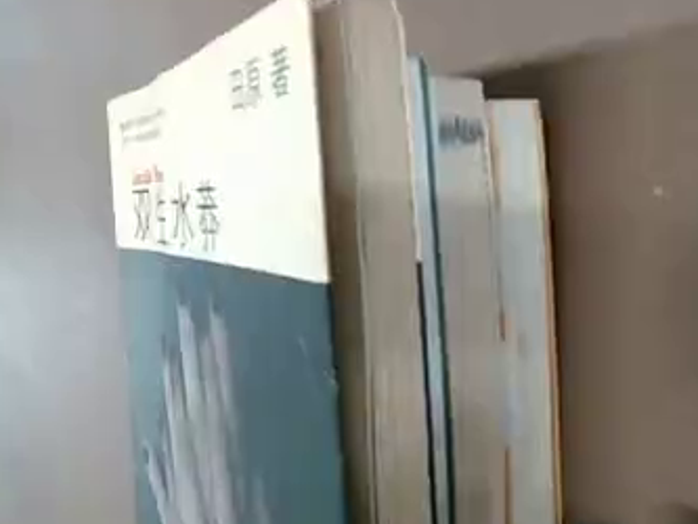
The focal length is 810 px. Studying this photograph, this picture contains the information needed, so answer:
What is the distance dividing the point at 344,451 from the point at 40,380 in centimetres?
66.1

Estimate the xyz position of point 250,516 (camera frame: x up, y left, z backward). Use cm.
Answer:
(-5.9, 2.2, -18.9)

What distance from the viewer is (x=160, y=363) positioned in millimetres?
254

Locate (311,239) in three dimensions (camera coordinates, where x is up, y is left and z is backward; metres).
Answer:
(0.004, 0.006, -0.143)

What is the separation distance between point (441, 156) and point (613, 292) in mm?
46

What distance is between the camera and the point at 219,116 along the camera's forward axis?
182 mm

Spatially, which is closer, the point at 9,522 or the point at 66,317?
the point at 66,317

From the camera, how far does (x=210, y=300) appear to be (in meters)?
0.202

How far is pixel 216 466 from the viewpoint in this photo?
210 millimetres

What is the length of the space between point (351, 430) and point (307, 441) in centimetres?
1.6

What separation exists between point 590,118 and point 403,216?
55 millimetres

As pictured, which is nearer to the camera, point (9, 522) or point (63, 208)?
point (63, 208)

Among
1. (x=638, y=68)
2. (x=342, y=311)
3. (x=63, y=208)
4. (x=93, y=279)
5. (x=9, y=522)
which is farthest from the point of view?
(x=9, y=522)

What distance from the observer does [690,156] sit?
0.495 feet

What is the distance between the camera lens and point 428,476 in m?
0.151

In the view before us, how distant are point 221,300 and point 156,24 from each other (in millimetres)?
270

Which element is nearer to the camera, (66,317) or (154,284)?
(154,284)

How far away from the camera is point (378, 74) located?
5.51 inches

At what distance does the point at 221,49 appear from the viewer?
6.91 inches

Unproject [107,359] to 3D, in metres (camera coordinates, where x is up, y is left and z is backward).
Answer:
(-0.063, 0.155, -0.534)

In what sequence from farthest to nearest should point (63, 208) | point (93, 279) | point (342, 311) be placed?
point (63, 208), point (93, 279), point (342, 311)

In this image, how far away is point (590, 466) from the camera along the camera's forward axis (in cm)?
17.5
